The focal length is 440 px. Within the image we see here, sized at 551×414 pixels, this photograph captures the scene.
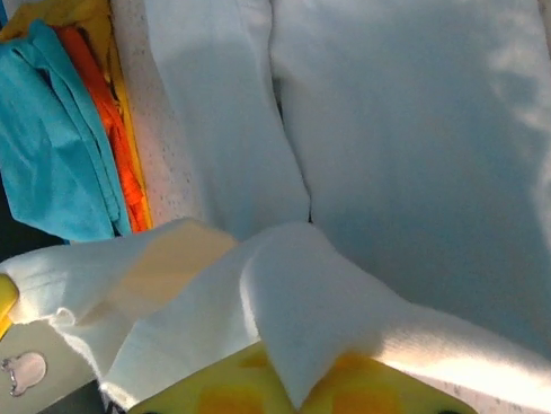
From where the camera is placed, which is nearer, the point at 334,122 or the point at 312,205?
the point at 334,122

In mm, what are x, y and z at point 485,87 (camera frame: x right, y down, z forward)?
(84, -48, 171)

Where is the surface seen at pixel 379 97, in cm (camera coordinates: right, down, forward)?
(5.0, -5.2, 20.8)

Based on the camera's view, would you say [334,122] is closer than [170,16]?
Yes

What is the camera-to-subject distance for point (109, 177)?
0.389 meters

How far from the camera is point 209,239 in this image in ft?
0.725

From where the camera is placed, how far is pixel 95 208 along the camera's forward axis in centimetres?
39.2

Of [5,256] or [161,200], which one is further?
[5,256]

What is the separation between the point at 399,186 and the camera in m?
0.214

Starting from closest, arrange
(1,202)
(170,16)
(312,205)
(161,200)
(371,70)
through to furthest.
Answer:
(371,70) → (312,205) → (170,16) → (161,200) → (1,202)

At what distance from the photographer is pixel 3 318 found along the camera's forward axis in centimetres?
22.0

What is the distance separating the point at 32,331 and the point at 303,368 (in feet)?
1.696

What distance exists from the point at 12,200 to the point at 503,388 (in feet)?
1.744

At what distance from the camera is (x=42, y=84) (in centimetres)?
34.9

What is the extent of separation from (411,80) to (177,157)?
21.6 centimetres

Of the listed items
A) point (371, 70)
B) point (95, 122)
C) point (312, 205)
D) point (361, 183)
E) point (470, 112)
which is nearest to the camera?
point (470, 112)

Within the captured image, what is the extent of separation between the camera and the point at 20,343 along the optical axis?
1.613 ft

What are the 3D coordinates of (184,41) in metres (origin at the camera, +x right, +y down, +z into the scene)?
(-0.063, -0.115, 0.307)

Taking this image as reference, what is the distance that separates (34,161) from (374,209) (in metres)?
0.368

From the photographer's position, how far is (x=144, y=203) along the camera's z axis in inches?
16.42

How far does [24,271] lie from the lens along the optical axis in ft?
0.733

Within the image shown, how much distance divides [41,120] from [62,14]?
9.5 cm

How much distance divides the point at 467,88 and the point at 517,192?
4.7cm
